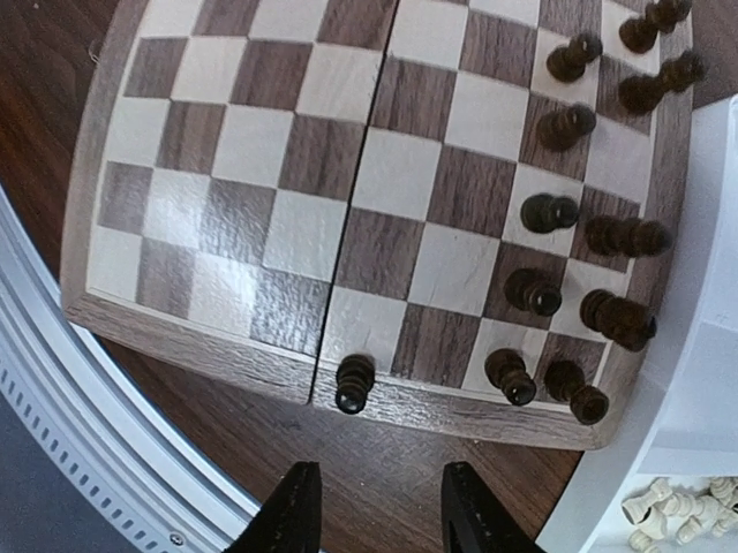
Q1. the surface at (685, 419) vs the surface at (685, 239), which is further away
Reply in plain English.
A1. Probably the surface at (685, 419).

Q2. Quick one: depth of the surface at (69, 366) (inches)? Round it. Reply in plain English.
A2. Estimated at 7 in.

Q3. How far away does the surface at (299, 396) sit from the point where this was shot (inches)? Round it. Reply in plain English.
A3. It's about 6 in away.

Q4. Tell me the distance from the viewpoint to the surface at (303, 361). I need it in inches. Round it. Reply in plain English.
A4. The camera is 6 in from the surface at (303, 361).

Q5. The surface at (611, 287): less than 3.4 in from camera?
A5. no

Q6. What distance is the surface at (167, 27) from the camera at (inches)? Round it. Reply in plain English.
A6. The camera is 5 in from the surface at (167, 27).

